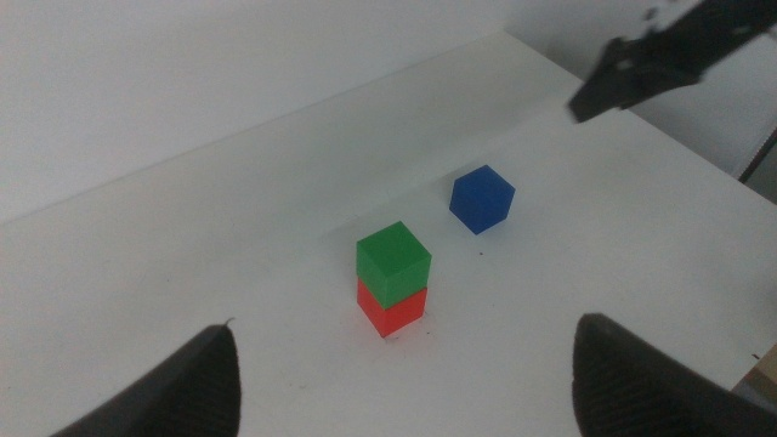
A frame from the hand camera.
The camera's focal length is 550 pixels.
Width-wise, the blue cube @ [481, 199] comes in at 7.1 centimeters.
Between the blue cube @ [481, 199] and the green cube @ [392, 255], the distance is 16.2 centimeters.
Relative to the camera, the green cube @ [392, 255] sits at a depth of 48.8 centimeters.
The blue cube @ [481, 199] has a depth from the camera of 60.5 centimeters.
